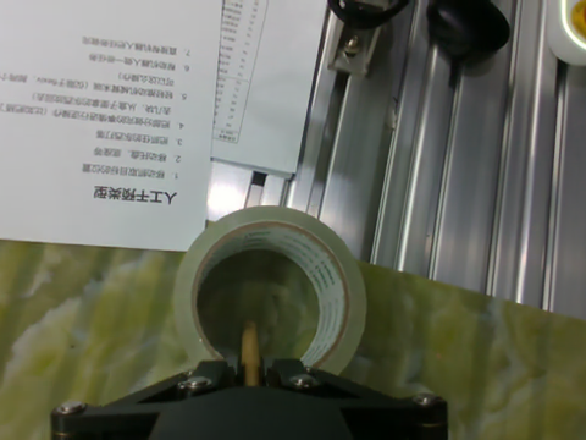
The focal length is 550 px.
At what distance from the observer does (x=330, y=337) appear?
292 mm

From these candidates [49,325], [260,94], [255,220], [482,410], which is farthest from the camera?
[260,94]

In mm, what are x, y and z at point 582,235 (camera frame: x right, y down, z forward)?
(197, 10, 389)

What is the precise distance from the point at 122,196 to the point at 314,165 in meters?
0.126

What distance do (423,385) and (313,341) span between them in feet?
0.235

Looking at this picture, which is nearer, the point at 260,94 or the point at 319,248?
the point at 319,248

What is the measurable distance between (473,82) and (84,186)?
0.279m

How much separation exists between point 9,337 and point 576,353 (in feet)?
1.136

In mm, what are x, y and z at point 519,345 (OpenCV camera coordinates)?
(142, 79, 359)

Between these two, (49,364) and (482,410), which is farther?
(482,410)

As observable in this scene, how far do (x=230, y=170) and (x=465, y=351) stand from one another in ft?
0.612

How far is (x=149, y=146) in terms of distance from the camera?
0.349m

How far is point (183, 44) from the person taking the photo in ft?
1.217

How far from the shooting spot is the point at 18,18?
1.163 feet

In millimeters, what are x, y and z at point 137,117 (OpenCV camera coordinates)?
(-101, -66, 352)

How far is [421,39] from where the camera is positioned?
1.338 ft

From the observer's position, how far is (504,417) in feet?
1.132

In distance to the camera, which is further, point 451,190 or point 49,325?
point 451,190

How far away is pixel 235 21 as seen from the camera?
0.383 metres

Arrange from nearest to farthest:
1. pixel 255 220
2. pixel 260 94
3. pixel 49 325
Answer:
pixel 255 220, pixel 49 325, pixel 260 94

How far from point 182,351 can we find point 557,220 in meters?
0.265

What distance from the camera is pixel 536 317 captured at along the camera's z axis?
36.6cm

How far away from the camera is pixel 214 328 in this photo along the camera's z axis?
327 millimetres
